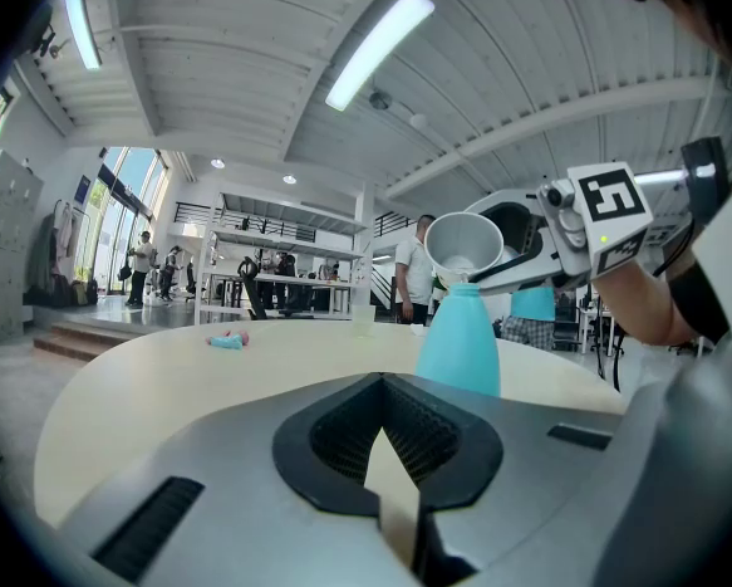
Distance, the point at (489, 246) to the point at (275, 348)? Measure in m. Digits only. 0.421
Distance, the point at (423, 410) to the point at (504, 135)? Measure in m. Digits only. 2.715
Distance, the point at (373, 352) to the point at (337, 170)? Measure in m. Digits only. 3.174
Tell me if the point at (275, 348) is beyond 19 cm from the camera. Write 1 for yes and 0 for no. 1
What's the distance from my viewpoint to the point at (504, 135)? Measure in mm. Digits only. 1401
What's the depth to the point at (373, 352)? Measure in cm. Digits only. 41.4
